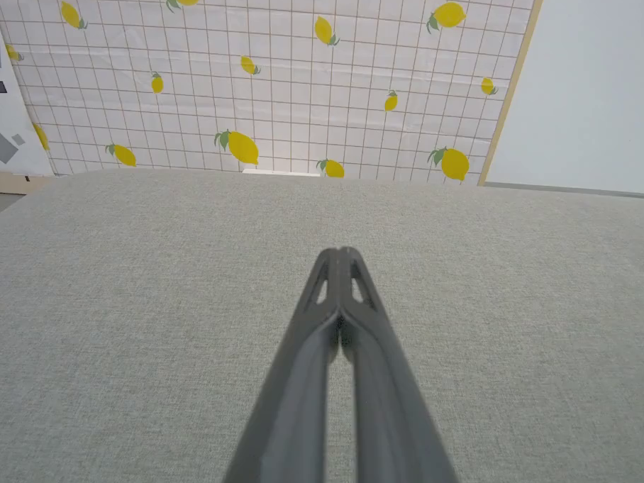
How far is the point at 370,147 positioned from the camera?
947 millimetres

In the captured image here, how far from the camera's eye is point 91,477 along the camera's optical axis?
0.17m

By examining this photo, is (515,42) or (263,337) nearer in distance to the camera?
(263,337)

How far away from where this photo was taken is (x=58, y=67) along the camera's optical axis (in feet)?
2.79

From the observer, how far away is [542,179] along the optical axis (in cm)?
116.7

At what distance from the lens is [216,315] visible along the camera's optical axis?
0.825 feet

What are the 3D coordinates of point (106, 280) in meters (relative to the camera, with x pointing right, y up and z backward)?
(-0.173, -0.031, -0.279)

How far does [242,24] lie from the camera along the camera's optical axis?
2.574 feet

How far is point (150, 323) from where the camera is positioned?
24.6 cm

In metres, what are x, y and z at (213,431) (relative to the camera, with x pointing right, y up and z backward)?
(-0.060, -0.105, -0.191)

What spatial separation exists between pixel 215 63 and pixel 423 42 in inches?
19.80

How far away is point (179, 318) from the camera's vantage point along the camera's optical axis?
0.25 metres

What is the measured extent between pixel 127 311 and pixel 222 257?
0.273 ft

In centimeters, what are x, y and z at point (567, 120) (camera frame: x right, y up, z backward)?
(77.4, 38.2, -104.8)

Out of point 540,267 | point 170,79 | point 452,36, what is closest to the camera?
point 540,267

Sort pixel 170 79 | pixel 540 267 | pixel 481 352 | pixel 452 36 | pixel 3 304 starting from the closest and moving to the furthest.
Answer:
pixel 481 352 < pixel 3 304 < pixel 540 267 < pixel 452 36 < pixel 170 79

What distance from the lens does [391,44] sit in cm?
80.1

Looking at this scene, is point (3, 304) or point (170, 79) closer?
point (3, 304)

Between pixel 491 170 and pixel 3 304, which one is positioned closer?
pixel 3 304

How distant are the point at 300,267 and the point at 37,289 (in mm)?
210

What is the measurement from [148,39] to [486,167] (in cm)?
93.8

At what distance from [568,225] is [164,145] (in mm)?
963

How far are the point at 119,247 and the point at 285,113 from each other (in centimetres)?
68.5
